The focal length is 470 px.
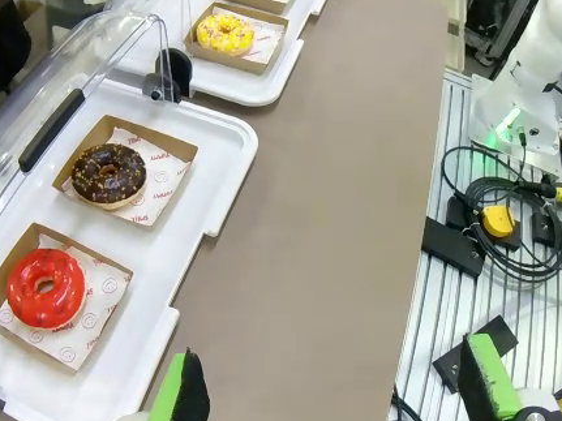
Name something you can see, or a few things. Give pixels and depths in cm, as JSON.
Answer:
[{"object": "yellow donut", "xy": [224, 33], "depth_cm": 73.5}, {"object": "chocolate donut", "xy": [110, 174], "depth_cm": 55.4}, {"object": "red donut", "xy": [47, 288], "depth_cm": 46.5}, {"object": "table", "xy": [317, 194], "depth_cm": 62.2}]

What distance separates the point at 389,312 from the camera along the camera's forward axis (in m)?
0.55

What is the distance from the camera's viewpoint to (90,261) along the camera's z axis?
1.657 feet

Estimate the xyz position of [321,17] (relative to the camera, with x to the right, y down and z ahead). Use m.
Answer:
(0.076, -0.367, 0.846)

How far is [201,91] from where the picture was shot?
2.258 ft

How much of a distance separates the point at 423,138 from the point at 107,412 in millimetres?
582

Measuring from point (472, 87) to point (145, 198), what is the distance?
0.83 metres

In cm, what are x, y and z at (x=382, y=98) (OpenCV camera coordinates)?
(16.6, -18.4, 74.6)

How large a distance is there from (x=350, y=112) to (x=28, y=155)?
495mm

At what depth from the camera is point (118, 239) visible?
532 mm

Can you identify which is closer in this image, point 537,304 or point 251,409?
point 251,409

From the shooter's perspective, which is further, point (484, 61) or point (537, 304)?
point (484, 61)

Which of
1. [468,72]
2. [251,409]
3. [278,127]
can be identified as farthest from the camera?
[468,72]

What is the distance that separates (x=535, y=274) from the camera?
745 millimetres

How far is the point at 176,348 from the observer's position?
19.08 inches

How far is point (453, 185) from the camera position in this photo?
856 millimetres

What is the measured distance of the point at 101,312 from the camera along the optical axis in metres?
0.48

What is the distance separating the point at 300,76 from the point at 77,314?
1.627 ft
